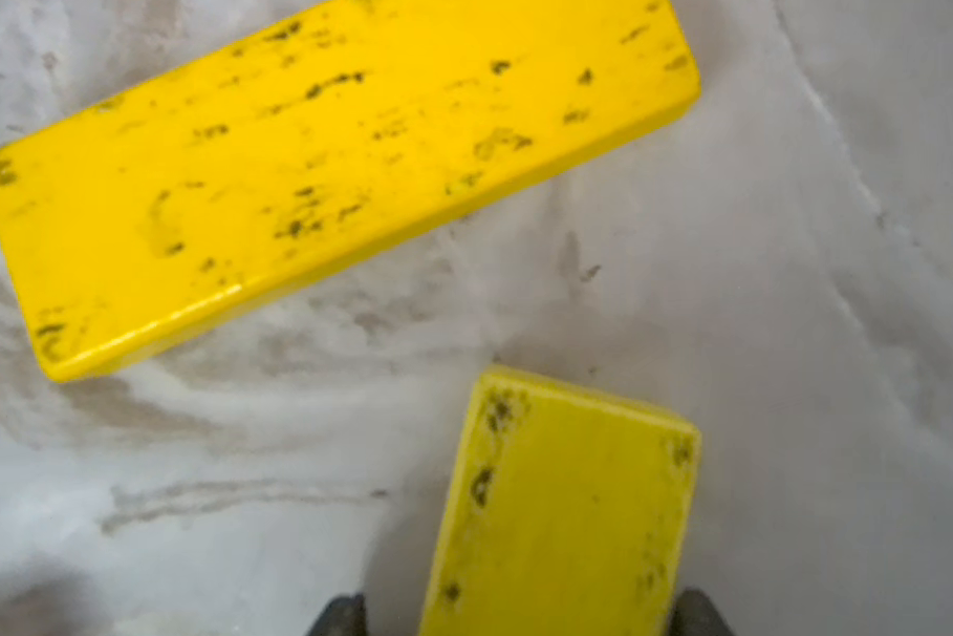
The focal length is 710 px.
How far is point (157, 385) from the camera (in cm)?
10.2
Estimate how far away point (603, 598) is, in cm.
8.5
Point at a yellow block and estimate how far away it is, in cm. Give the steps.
Position in the image: (453, 83)
Endpoints: (284, 21), (385, 248)
Span in pixels = sqrt((385 - 284)^2 + (248 - 21)^2) = 248 px
Actual span ≈ 3.1 cm
Depth = focal length * actual span / span in pixels = 710 * 3.1 / 248 = 8.9 cm
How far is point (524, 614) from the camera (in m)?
0.08
